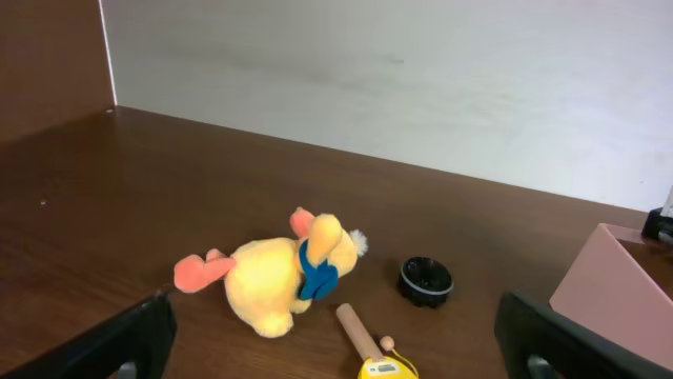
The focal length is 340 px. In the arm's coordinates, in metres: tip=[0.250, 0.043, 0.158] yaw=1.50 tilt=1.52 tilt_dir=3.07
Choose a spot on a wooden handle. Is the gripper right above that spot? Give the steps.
Wooden handle: at (368, 342)
Spot straight below the gripper: below the picture
Offset right in the picture ~ 0.047 m
Offset up in the picture ~ 0.112 m
Picture right, in the arm's axes = (cos(yaw), sin(yaw)) = (cos(1.50), sin(1.50)) = (0.071, 0.997)
Picture up, in the arm's axes = (-sin(yaw), cos(yaw)) = (-0.997, 0.071)
Move = offset right * picture right + offset up * picture up = 0.047 * (0.071, 0.997) + 0.112 * (-0.997, 0.071) = (-0.108, 0.055) m
Goal = tip + move = (0.250, 0.043) + (-0.108, 0.055) = (0.142, 0.098) m
Distance to move = sqrt((-0.108)**2 + 0.055**2) = 0.121 m
Lined up (within 0.02 m)? 0.121 >= 0.02, so no
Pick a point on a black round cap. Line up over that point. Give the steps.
Black round cap: at (426, 281)
Spot straight below the gripper: below the picture
Offset right in the picture ~ 0.112 m
Offset up in the picture ~ 0.188 m
Picture right, in the arm's axes = (cos(yaw), sin(yaw)) = (cos(1.50), sin(1.50)) = (0.071, 0.997)
Picture up, in the arm's axes = (-sin(yaw), cos(yaw)) = (-0.997, 0.071)
Move = offset right * picture right + offset up * picture up = 0.112 * (0.071, 0.997) + 0.188 * (-0.997, 0.071) = (-0.179, 0.125) m
Goal = tip + move = (0.250, 0.043) + (-0.179, 0.125) = (0.071, 0.168) m
Distance to move = sqrt((-0.179)**2 + 0.125**2) = 0.218 m
Lined up already (within 0.02 m)? 0.218 >= 0.02, so no
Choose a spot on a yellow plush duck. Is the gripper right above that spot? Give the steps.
Yellow plush duck: at (279, 278)
Spot straight below the gripper: below the picture
Offset right in the picture ~ -0.029 m
Offset up in the picture ~ 0.130 m
Picture right, in the arm's axes = (cos(yaw), sin(yaw)) = (cos(1.50), sin(1.50)) = (0.071, 0.997)
Picture up, in the arm's axes = (-sin(yaw), cos(yaw)) = (-0.997, 0.071)
Move = offset right * picture right + offset up * picture up = -0.029 * (0.071, 0.997) + 0.130 * (-0.997, 0.071) = (-0.132, -0.020) m
Goal = tip + move = (0.250, 0.043) + (-0.132, -0.020) = (0.118, 0.023) m
Distance to move = sqrt((-0.132)**2 + (-0.020)**2) = 0.134 m
Lined up (within 0.02 m)? 0.134 >= 0.02, so no
